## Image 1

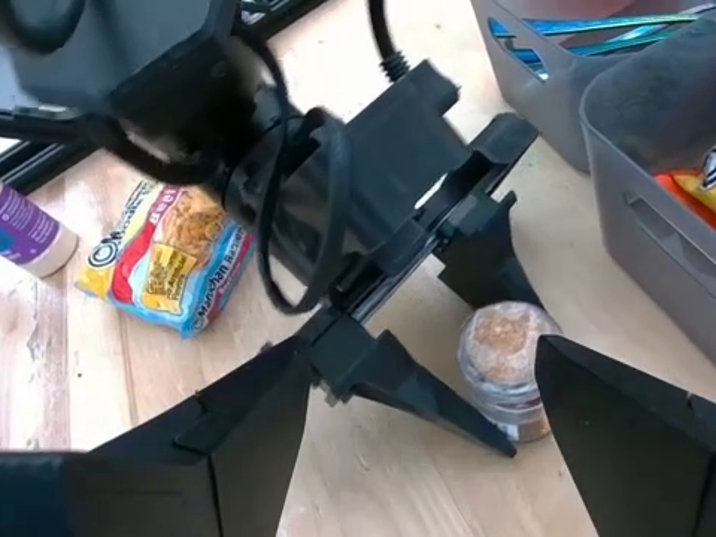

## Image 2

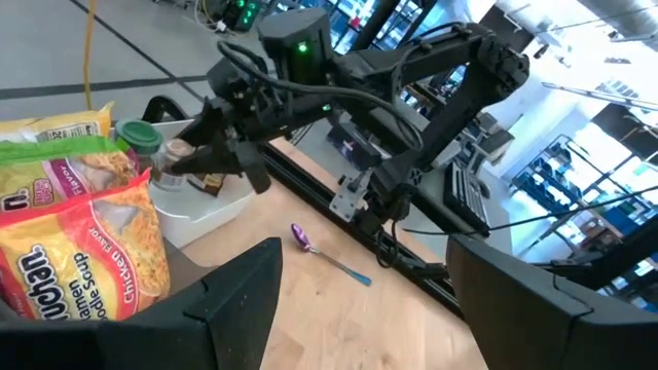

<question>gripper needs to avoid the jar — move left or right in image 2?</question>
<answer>Right</answer>
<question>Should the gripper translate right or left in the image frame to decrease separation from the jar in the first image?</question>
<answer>Right</answer>
